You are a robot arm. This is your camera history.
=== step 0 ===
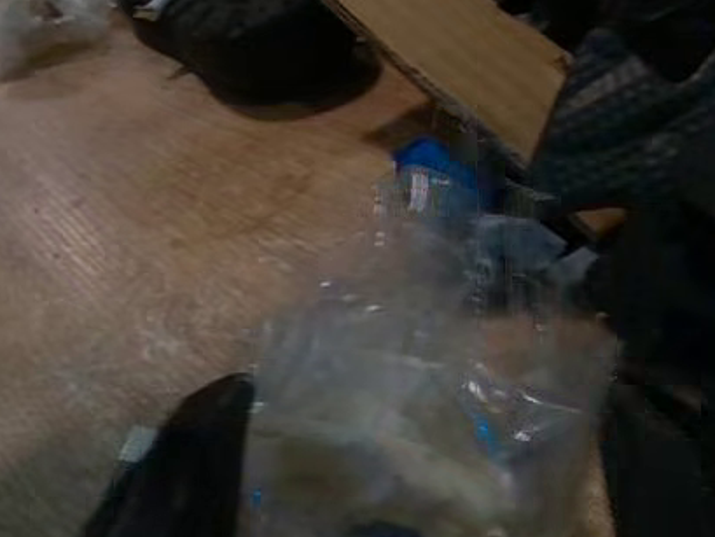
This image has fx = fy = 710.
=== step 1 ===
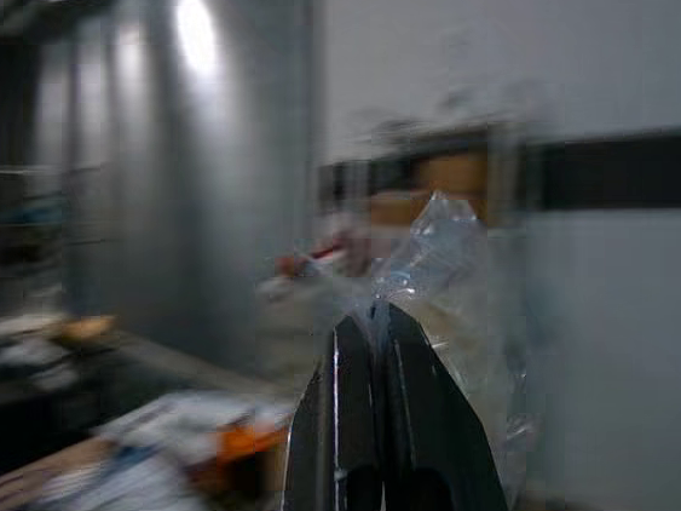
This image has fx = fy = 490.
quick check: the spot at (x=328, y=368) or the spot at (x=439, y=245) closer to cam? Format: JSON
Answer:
{"value": "spot at (x=328, y=368)"}
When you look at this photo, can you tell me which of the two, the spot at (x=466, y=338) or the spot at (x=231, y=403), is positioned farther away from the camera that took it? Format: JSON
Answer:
{"value": "spot at (x=231, y=403)"}
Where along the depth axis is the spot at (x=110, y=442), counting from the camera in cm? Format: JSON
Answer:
{"value_cm": 82.6}
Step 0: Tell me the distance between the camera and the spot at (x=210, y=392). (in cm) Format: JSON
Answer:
{"value_cm": 10.0}
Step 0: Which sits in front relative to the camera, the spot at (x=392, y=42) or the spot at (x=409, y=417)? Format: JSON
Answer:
{"value": "spot at (x=409, y=417)"}
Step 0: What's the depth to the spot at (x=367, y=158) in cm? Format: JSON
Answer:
{"value_cm": 25.7}
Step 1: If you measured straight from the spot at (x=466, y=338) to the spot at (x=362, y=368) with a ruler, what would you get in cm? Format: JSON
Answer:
{"value_cm": 5.4}
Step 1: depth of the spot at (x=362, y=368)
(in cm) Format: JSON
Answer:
{"value_cm": 8.2}
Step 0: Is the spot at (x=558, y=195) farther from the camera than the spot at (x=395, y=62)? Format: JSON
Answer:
{"value": false}
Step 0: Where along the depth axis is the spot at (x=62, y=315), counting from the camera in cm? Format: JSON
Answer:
{"value_cm": 22.8}
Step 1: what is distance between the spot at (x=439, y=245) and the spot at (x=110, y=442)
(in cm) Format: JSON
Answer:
{"value_cm": 86.7}
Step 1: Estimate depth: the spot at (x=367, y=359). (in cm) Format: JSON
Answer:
{"value_cm": 8.5}
